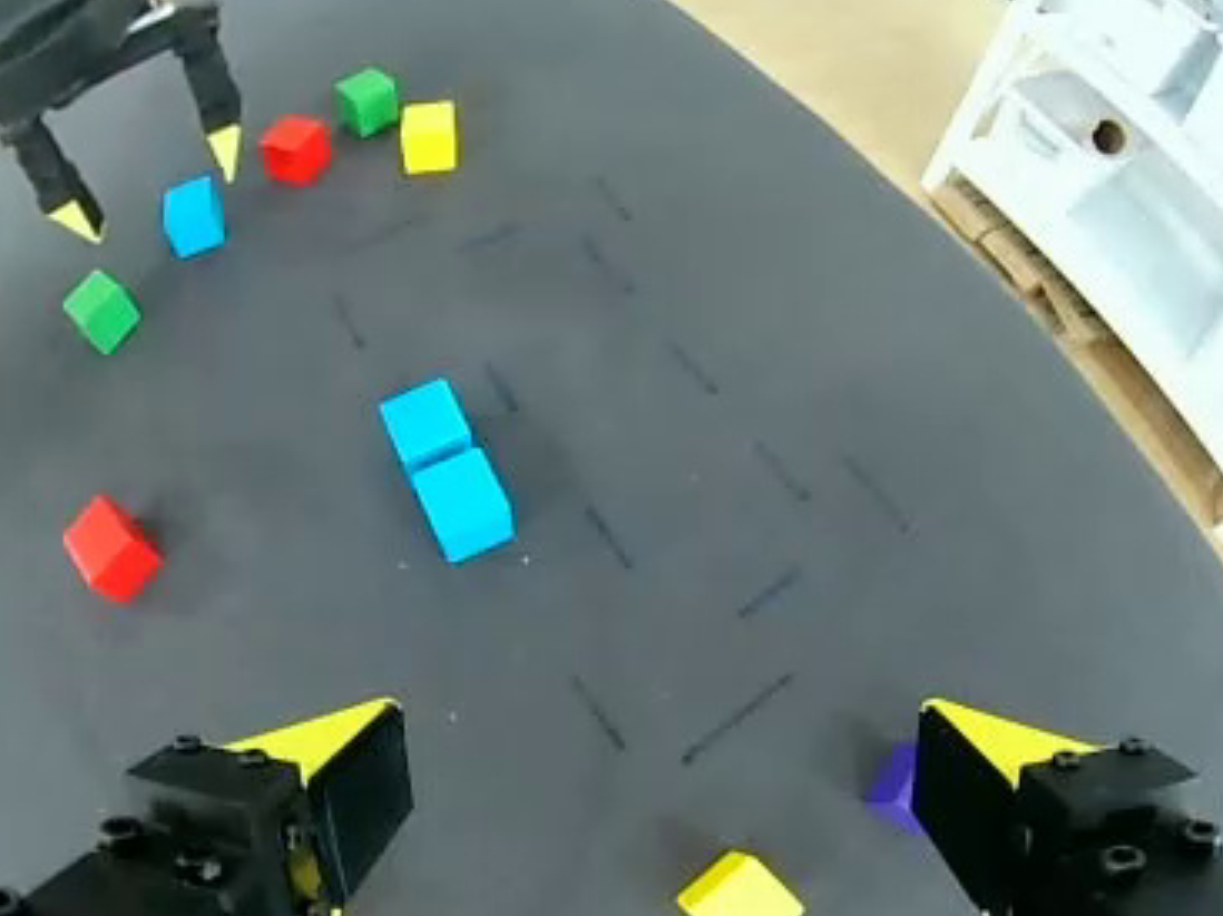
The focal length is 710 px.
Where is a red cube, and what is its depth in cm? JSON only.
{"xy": [111, 553], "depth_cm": 21.7}
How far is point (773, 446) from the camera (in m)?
0.325
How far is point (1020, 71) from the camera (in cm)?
128.2
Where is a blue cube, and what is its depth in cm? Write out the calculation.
Pixel: (459, 489)
Endpoints: (444, 459), (486, 550)
Apparent size = sqrt((486 - 444)^2 + (550 - 459)^2) = 100 px
Physical size ≈ 3.9 cm
Distance = focal length * physical size / apparent size = 710 * 3.9 / 100 = 27.7 cm
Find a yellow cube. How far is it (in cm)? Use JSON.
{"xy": [736, 904], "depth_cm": 20.5}
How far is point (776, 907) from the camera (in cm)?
20.7
